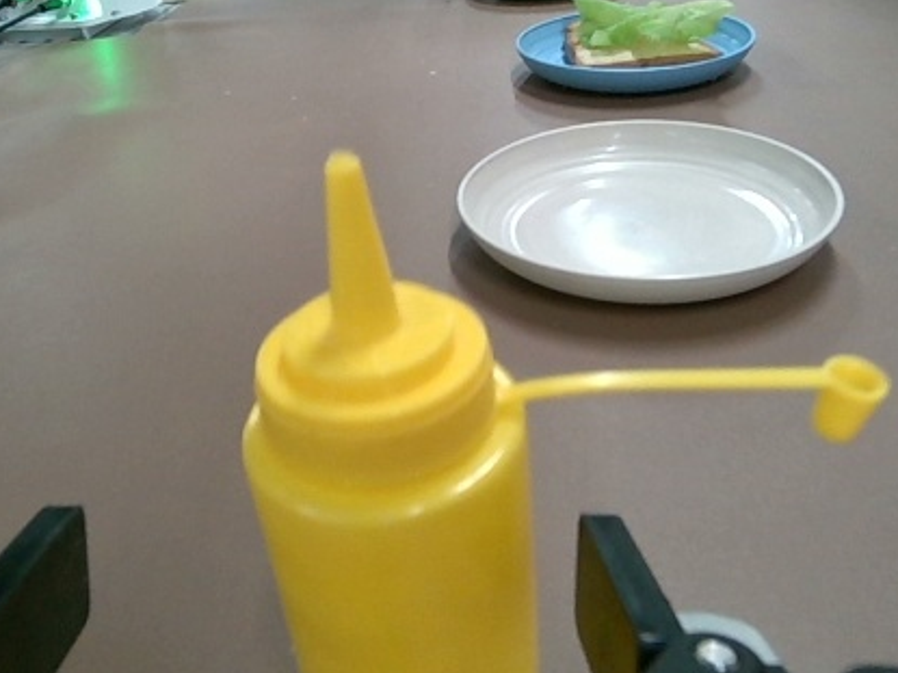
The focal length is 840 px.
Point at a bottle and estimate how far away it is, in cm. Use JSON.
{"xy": [386, 451], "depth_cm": 12.0}
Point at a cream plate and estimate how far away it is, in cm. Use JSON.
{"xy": [652, 210], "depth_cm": 47.2}
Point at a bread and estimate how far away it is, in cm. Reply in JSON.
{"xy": [665, 50], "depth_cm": 67.5}
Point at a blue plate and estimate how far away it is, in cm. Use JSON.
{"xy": [542, 44], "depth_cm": 75.2}
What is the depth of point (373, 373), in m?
0.122
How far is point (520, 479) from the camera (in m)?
0.133
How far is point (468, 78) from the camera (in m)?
0.743
